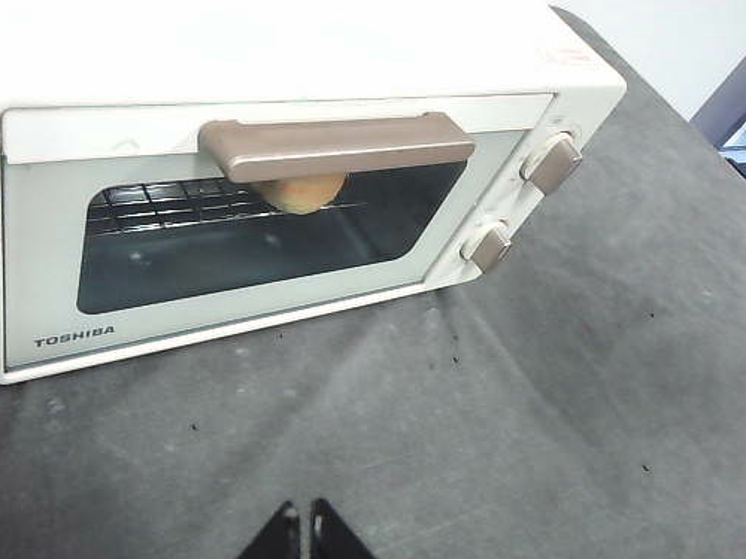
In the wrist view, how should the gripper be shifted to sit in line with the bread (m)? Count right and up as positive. [+0.001, +0.026]
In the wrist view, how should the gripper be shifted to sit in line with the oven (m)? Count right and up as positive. [-0.115, +0.011]
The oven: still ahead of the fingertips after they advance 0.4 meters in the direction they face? no
